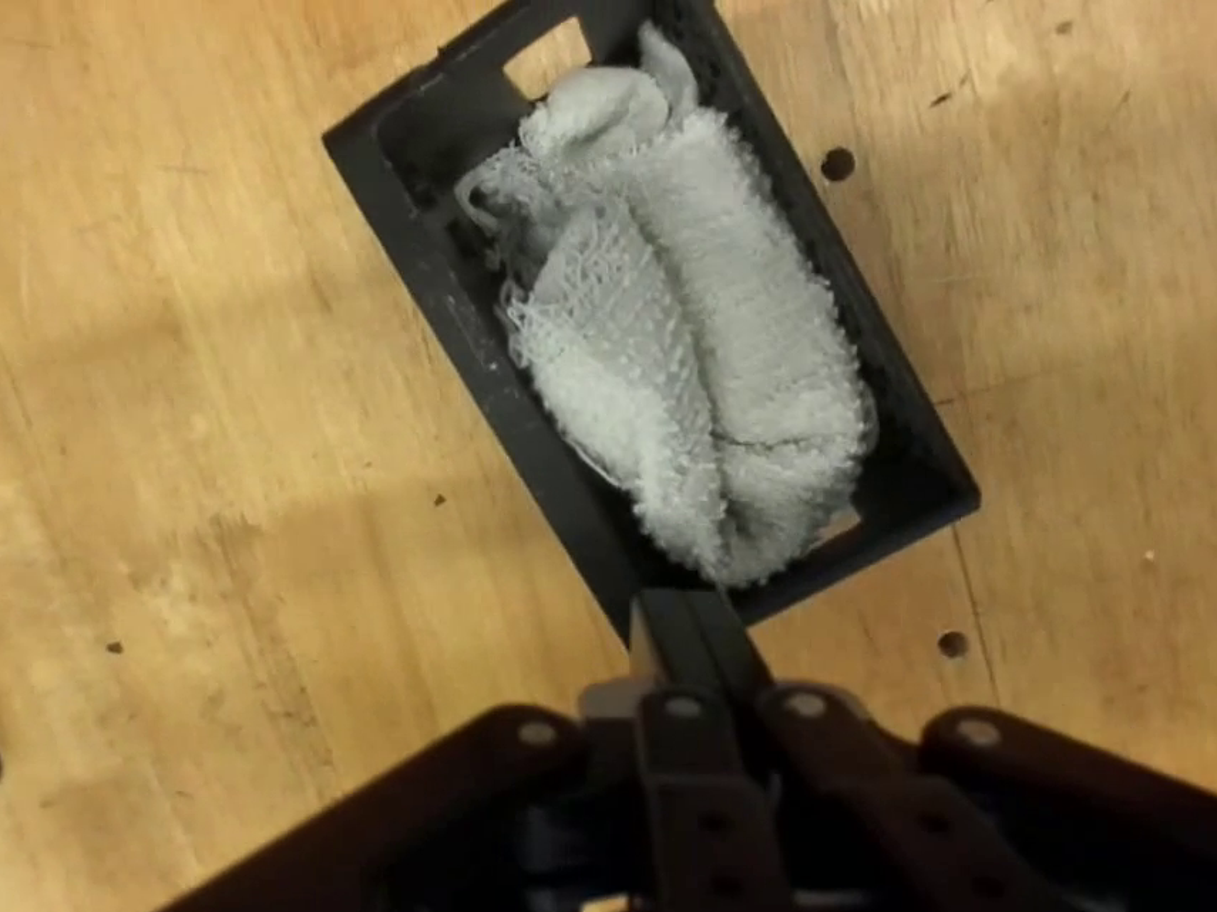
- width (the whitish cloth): 2.5 in
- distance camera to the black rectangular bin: 9.1 in
